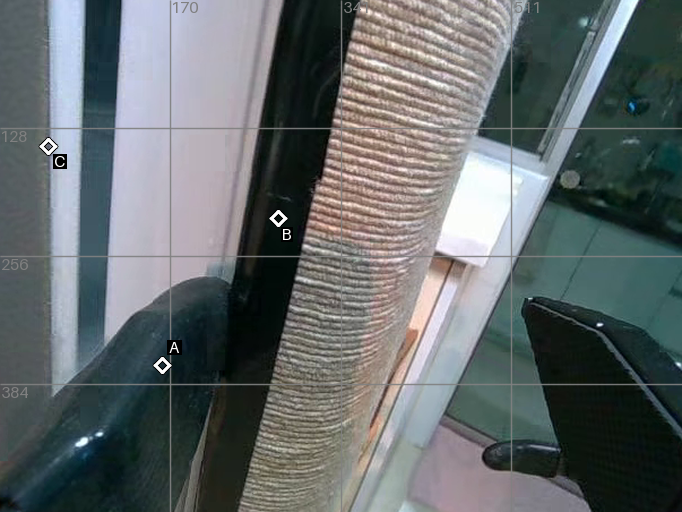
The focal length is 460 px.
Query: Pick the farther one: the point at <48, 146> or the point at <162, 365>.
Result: The point at <48, 146>.
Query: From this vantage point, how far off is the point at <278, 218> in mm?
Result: 79 millimetres.
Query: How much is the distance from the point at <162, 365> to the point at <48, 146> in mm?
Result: 54 millimetres.
